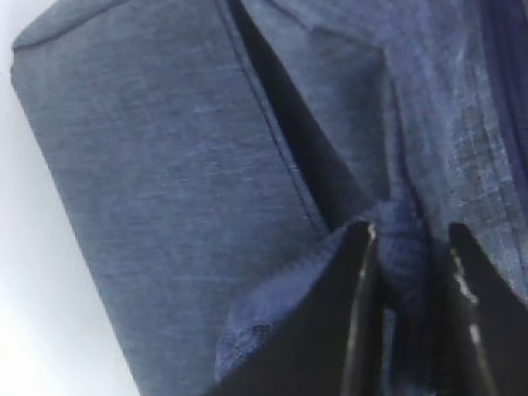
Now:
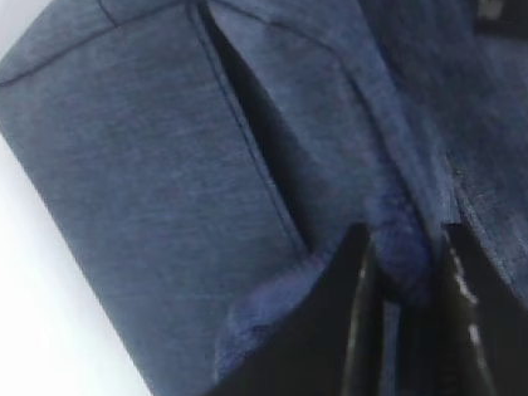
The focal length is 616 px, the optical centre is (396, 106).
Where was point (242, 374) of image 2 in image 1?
on the gripper
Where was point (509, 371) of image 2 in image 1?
on the gripper
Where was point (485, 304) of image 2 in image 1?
on the gripper
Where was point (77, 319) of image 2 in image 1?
[75, 300]
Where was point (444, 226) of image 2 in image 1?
on the gripper
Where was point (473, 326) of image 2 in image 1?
on the gripper
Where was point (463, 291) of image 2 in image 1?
on the gripper
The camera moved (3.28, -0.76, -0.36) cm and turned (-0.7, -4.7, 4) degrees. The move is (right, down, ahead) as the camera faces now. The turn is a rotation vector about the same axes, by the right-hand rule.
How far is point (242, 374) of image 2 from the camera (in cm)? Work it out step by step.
Match in image 1: it moves with the camera, so can't triangulate
Depth ≈ 7.0 cm
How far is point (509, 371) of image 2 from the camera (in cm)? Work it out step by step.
Match in image 1: it moves with the camera, so can't triangulate
Depth ≈ 7.1 cm
